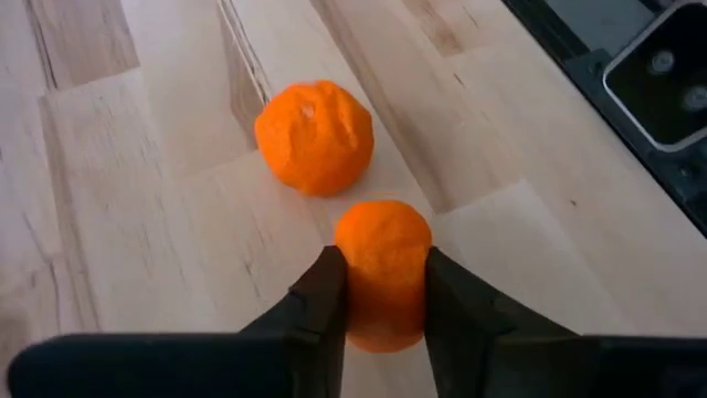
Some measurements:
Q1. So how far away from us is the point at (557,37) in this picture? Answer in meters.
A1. 0.180 meters

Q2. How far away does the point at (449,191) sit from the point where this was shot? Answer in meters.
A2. 0.148 meters

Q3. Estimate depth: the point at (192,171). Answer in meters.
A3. 0.147 meters

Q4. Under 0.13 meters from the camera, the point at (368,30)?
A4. no

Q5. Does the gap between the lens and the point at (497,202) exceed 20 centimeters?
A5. no

